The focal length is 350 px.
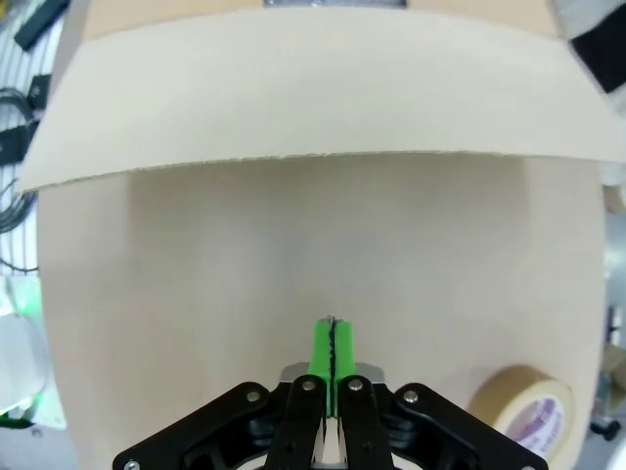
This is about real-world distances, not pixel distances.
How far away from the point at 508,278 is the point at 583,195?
14.1 cm

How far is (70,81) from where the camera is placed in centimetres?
15.0

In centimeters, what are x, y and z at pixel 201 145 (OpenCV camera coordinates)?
(-4.4, -3.8, 13.2)

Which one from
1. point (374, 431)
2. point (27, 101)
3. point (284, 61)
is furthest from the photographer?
point (27, 101)

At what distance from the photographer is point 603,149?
0.491 feet

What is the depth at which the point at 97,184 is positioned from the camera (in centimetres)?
27.3

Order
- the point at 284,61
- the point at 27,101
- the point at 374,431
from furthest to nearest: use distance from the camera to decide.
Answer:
the point at 27,101 > the point at 284,61 > the point at 374,431

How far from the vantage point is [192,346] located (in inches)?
10.97

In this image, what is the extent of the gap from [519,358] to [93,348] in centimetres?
40.8

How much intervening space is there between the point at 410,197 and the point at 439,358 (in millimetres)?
146

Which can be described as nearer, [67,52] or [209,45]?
[209,45]

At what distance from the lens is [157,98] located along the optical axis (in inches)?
5.62

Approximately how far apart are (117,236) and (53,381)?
330 mm

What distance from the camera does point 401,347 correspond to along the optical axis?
0.953 feet

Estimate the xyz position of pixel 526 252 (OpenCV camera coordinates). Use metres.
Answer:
(0.205, 0.009, 0.299)

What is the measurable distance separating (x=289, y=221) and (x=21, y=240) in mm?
435

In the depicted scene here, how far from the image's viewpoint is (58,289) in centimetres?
26.9

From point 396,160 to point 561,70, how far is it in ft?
0.513

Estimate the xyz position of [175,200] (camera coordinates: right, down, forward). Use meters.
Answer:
(-0.114, -0.035, 0.278)

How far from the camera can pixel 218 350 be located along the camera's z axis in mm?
280

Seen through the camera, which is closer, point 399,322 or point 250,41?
point 250,41

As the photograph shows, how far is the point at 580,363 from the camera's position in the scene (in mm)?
304

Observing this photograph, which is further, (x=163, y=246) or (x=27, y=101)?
(x=27, y=101)
